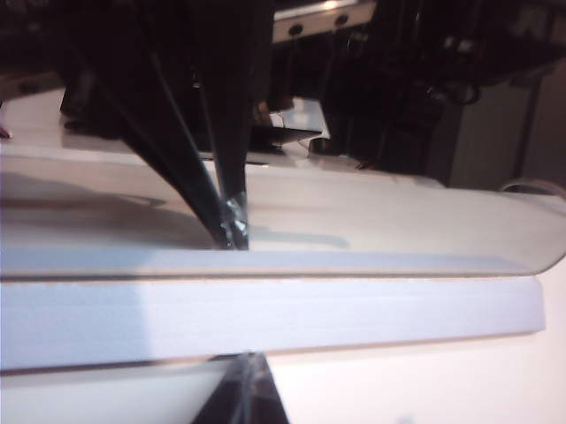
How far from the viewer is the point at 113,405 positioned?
85 mm

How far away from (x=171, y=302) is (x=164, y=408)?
0.076 ft

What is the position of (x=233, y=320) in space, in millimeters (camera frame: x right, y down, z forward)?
(-13, 24, 91)

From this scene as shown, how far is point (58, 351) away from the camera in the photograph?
8.0cm

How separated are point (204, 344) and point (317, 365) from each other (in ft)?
0.094

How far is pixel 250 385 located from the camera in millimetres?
85

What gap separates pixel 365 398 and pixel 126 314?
0.061 meters

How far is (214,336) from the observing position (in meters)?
0.089

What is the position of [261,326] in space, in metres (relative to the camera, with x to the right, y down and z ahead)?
(-0.007, 0.026, 0.093)

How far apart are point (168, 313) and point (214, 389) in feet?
0.068

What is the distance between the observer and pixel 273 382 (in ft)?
0.279

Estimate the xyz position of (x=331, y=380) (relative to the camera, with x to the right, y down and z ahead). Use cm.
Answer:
(1.0, 4.1, 9.9)

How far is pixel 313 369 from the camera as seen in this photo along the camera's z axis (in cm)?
9.8

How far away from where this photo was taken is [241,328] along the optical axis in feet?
0.300

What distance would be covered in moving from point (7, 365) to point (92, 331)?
0.052ft

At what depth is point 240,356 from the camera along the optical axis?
3.61 inches

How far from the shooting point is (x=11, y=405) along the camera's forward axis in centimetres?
8.0
